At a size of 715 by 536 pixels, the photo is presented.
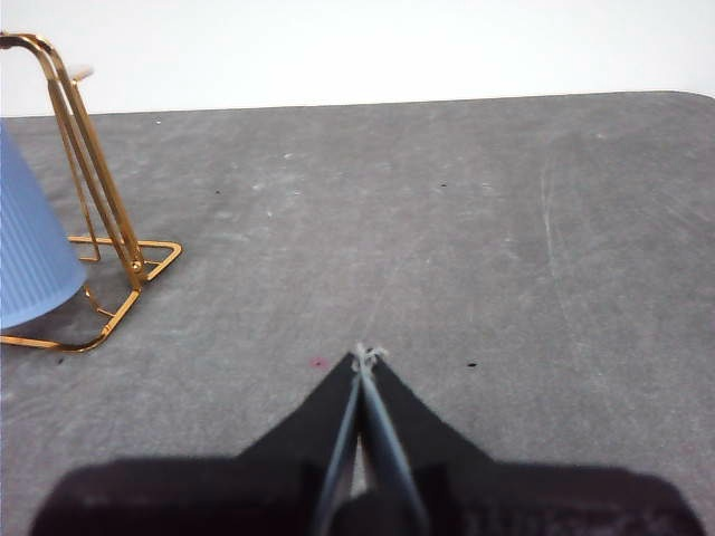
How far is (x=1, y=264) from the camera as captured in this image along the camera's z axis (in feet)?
0.836

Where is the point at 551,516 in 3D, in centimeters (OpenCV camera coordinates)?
(1.9, 2.6, 5.3)

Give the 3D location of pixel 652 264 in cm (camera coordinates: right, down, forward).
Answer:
(20.5, -0.2, 36.3)

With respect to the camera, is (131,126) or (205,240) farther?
(131,126)

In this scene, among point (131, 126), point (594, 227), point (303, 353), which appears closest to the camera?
point (303, 353)

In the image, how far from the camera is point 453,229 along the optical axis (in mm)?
417

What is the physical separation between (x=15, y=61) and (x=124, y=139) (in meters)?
0.236

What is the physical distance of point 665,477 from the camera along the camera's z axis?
22.8 cm

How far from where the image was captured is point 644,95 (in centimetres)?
68.8

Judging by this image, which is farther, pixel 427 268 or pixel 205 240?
pixel 205 240

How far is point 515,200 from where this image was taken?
454mm

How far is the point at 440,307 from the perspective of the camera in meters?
0.334

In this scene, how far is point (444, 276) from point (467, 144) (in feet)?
0.858

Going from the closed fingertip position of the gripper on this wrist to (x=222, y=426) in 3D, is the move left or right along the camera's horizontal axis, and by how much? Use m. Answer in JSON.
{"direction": "left", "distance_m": 0.075}

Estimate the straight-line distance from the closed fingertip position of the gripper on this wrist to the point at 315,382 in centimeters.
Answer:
16.7

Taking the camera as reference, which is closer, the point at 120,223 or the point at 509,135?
the point at 120,223

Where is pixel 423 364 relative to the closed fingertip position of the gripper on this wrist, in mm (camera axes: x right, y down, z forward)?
(32, 27, 168)

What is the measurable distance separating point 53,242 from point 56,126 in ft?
1.680

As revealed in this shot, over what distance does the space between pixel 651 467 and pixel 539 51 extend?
0.594m

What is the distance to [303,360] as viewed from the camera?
298mm

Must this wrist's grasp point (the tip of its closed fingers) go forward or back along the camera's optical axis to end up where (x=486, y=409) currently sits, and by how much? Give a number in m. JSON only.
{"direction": "forward", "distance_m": 0.140}

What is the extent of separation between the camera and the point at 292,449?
81mm

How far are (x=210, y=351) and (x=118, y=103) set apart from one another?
0.579 m

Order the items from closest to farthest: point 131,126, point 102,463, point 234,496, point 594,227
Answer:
point 234,496, point 102,463, point 594,227, point 131,126

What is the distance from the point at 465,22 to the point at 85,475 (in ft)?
2.349

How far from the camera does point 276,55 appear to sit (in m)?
0.693

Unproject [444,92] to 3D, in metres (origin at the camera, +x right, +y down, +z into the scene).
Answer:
(0.110, -0.247, 0.713)
